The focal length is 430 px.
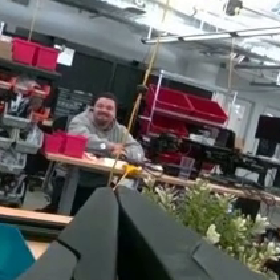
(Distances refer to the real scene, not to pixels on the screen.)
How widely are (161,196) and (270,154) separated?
4.43m

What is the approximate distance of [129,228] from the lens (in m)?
0.08

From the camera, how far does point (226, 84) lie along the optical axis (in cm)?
503.2

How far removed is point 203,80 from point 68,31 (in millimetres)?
1623

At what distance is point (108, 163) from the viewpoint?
242.7cm

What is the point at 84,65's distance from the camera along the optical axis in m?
4.20

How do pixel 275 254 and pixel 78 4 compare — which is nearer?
pixel 275 254

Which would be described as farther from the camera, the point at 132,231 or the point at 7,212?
the point at 7,212

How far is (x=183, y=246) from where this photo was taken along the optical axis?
0.238 ft

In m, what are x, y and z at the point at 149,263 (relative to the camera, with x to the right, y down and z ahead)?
(0.001, 0.020, 0.072)

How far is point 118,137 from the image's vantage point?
275.8 cm

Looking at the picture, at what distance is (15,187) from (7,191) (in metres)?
0.05

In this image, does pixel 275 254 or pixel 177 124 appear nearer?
pixel 275 254

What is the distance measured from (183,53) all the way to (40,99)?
2980 mm

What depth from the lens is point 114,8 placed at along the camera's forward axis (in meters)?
4.61

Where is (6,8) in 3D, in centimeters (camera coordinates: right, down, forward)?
(-138.5, -135.9, 425.3)

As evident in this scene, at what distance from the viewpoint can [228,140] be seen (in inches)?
166.83
